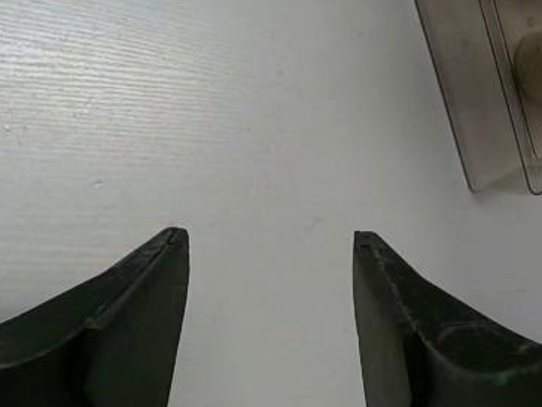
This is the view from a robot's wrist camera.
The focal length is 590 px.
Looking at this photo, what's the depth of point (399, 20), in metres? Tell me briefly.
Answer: Relative to the camera, point (399, 20) sits at a depth of 0.420 metres.
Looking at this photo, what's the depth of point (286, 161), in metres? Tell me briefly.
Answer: Relative to the camera, point (286, 161) sits at a depth of 0.384 metres.
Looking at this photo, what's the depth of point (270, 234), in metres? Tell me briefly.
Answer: Relative to the camera, point (270, 234) sits at a depth of 0.381 metres.
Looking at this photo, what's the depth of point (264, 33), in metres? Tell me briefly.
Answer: Relative to the camera, point (264, 33) sits at a depth of 0.374 metres.
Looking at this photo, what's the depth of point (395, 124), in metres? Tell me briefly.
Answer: Relative to the camera, point (395, 124) sits at a depth of 0.421 metres.
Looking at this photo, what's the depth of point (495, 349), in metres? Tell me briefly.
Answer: Relative to the camera, point (495, 349) sits at a depth of 0.074 metres.
